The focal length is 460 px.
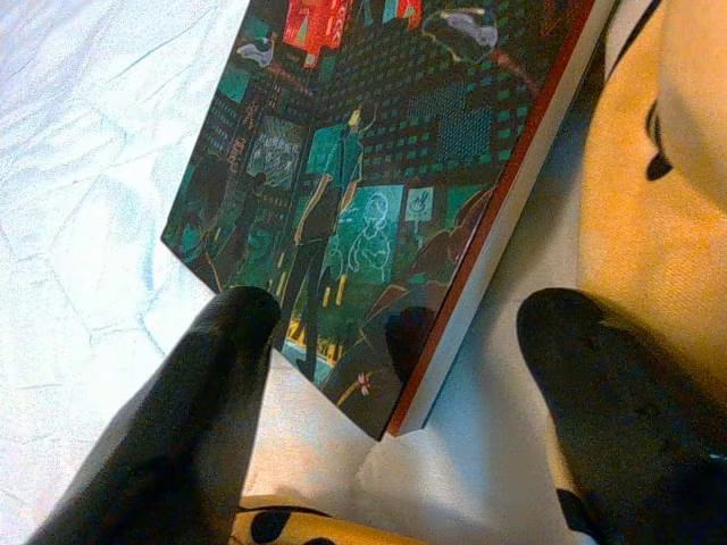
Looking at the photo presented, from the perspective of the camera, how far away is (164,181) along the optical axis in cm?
23.2

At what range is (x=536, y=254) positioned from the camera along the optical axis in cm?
11.5

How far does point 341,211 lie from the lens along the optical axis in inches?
5.49

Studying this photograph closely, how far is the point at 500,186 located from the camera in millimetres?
101

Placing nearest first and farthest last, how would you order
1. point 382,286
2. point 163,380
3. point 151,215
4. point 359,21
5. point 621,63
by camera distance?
1. point 163,380
2. point 621,63
3. point 382,286
4. point 359,21
5. point 151,215

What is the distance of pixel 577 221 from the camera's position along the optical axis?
0.361 ft

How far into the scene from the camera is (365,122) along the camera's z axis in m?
0.138

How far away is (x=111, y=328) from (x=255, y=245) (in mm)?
102

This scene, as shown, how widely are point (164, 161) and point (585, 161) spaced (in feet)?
0.673

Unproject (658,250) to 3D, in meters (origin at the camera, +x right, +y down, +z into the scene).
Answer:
(0.053, -0.004, 0.082)

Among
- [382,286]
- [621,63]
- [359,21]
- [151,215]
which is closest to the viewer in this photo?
[621,63]

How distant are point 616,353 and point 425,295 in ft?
0.148

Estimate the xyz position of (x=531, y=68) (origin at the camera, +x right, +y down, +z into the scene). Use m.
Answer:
(0.037, -0.044, 0.101)

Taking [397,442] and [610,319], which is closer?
[610,319]

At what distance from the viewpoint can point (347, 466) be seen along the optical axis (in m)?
0.129

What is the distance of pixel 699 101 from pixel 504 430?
7.6 cm

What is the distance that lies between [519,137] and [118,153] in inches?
9.53

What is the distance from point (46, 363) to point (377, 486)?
0.209 m

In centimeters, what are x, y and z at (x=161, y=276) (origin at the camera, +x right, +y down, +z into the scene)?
(-9.0, 0.3, 21.1)

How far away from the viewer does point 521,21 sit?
0.104 m

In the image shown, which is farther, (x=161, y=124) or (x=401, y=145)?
(x=161, y=124)

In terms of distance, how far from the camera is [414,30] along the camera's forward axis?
0.129 m

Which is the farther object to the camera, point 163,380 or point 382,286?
point 382,286
